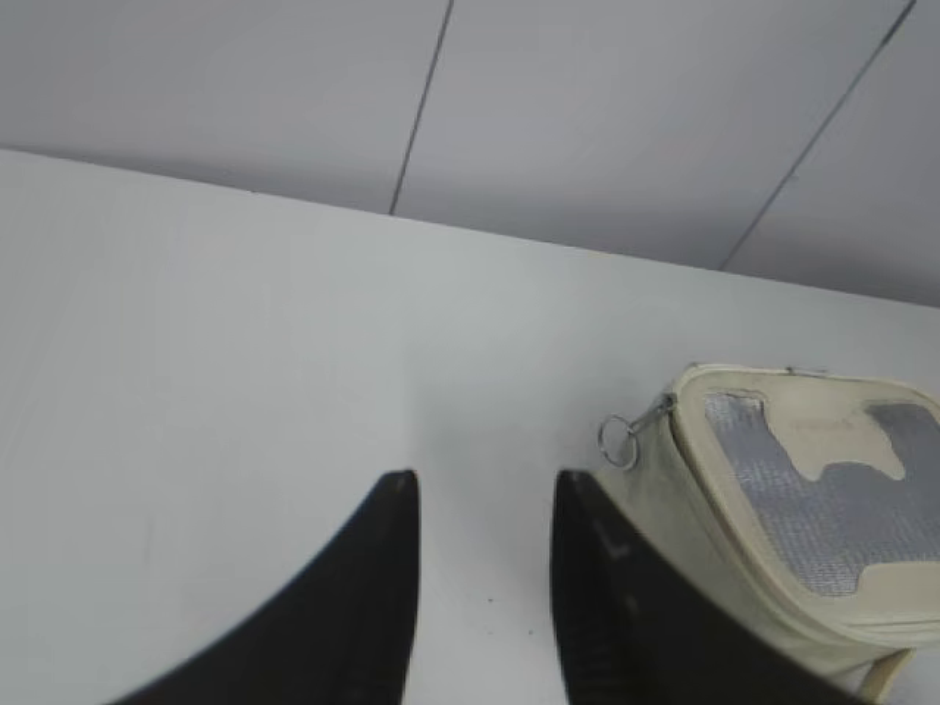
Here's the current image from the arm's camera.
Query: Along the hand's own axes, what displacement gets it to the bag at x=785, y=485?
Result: right 15.9 cm / down 13.7 cm / forward 22.1 cm
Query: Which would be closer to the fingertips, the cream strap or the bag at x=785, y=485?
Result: the bag
